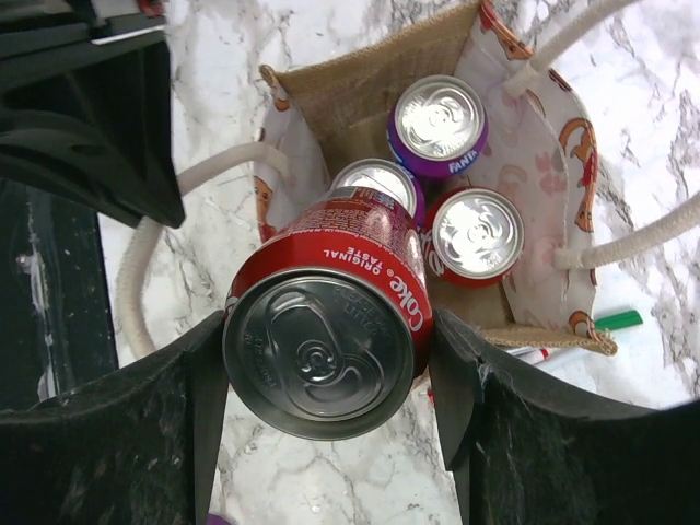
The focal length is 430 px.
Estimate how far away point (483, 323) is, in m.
0.365
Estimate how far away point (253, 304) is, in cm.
11.8
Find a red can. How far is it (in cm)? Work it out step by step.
Location: (329, 328)
Edge pixels: (271, 240), (402, 401)
Span in pixels = sqrt((402 - 271)**2 + (401 - 240)**2) = 208 px
Real span ~ 6.0 cm
Distance from the camera = focal length * real span / span in pixels = 430 * 6.0 / 208 = 12.4 cm
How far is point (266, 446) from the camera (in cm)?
38.1
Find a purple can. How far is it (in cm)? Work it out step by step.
Location: (439, 126)
Edge pixels: (406, 167), (470, 87)
Span in pixels = sqrt((470 - 406)**2 + (167 - 87)**2) = 102 px
Real span ~ 6.3 cm
Distance from the camera = focal length * real span / span in pixels = 430 * 6.3 / 102 = 26.6 cm
